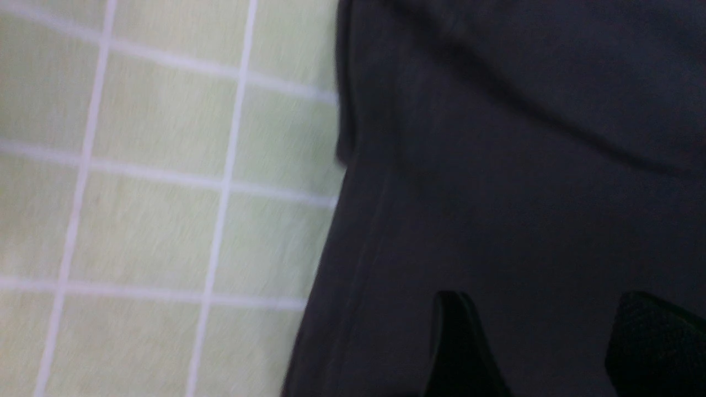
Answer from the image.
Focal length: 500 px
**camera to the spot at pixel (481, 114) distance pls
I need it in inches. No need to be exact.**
Somewhere near 9 inches.

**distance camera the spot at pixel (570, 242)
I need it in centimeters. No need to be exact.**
24 centimeters, roughly.

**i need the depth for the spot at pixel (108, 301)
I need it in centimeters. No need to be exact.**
Somewhere near 17 centimeters.

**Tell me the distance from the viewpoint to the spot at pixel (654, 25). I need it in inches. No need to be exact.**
Estimated at 10 inches.

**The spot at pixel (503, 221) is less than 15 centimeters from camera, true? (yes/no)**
No.

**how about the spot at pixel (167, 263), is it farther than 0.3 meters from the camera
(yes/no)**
No.

